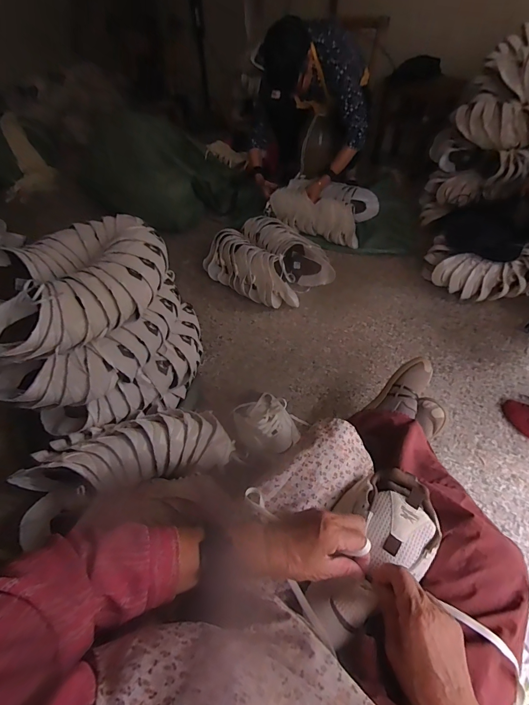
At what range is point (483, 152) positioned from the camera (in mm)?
1484

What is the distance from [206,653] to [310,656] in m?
0.106

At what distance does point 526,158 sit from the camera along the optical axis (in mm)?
1355

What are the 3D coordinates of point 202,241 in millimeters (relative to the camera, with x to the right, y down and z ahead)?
(-307, -548, 1710)

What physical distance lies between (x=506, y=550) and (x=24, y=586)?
0.515 m

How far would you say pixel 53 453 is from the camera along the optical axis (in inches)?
32.12

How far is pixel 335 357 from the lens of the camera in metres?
1.157

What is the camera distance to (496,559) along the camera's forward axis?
41.9 cm

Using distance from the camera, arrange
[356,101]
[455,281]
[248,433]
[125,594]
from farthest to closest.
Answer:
[356,101], [455,281], [248,433], [125,594]

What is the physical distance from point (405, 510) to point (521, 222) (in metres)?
1.427

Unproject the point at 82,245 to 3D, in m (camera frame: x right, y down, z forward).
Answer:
(-0.429, -0.253, 0.816)

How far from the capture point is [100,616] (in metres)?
0.337

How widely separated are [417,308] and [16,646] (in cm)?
134.5

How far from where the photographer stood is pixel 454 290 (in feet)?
4.267

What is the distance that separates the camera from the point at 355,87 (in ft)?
4.759

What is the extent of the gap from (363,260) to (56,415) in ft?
4.199

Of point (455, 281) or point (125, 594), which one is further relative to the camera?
point (455, 281)

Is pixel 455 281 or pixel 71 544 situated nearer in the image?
pixel 71 544

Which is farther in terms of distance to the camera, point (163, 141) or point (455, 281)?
point (163, 141)

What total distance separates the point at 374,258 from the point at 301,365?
0.693 m

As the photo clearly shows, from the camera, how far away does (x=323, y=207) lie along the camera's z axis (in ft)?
5.076

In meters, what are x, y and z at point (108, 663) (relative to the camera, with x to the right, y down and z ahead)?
(-0.119, 0.237, 0.264)

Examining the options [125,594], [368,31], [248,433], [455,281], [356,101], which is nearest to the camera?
[125,594]
